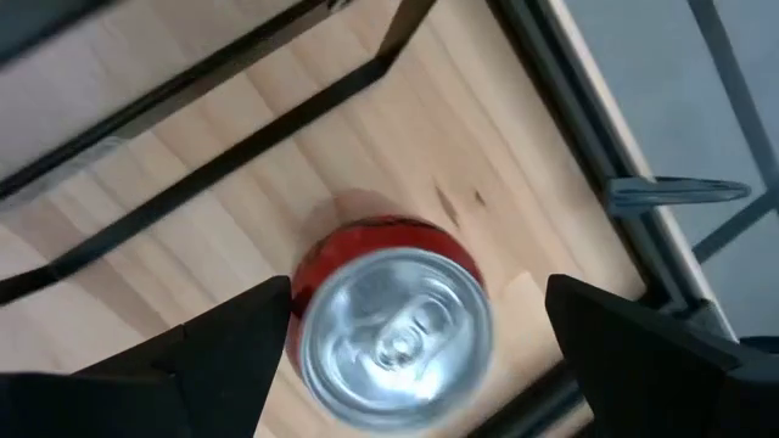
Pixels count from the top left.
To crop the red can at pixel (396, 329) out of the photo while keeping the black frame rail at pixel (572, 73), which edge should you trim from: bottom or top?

bottom

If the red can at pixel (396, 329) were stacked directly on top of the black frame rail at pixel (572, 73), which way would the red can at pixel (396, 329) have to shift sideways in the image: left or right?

right

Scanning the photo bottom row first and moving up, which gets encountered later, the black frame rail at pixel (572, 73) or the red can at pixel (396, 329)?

the black frame rail

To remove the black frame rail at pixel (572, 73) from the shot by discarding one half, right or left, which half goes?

right

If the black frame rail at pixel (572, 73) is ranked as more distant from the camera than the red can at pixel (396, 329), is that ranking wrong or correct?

correct

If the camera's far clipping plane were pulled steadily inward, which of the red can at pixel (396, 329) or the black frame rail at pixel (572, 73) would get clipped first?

the black frame rail

